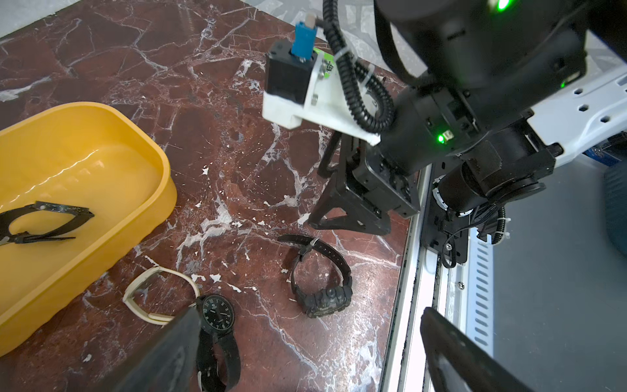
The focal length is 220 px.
The shallow yellow plastic tub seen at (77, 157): offset from the fingertips, in the hand frame? Roughly is fine. Answer: 30 centimeters to the left, then 0 centimeters up, then 21 centimeters forward
Would moving the gripper 20 centimeters in its pointing direction leave it still before the chunky black watch seen at (329, 301)? Answer: no
Does the chunky black watch seen at (329, 301) lie left or right of the jaws? Answer: right
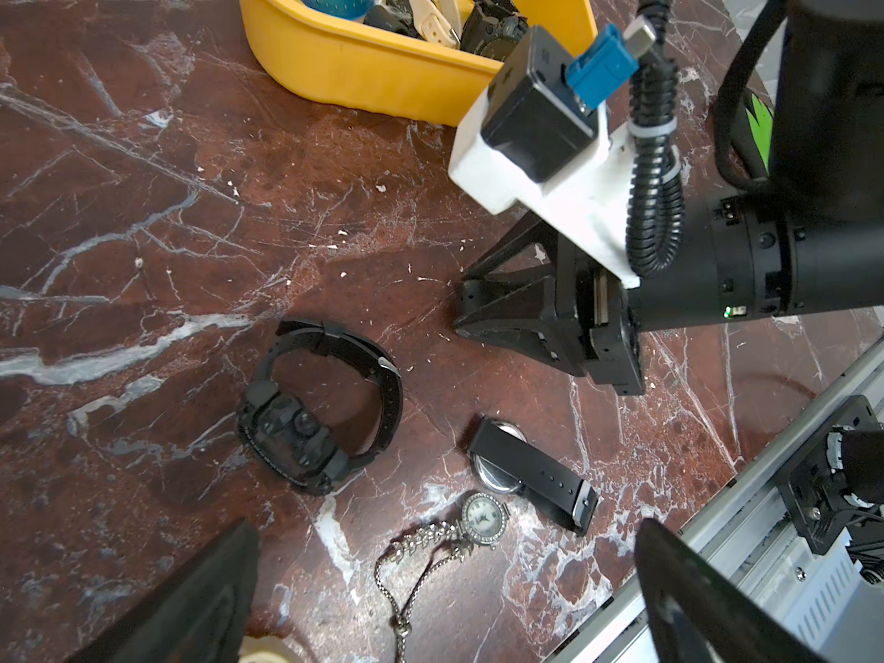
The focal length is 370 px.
The yellow storage box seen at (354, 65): offset from the fingertips, in the hand frame? Roughly is fine. Answer: 5 centimeters to the left, then 12 centimeters up, then 19 centimeters forward
Would moving the gripper 10 centimeters in its pointing direction leave it still before the black-strapped watch? Answer: no
Does the black-strapped watch lie left or right of the jaws? Answer: left
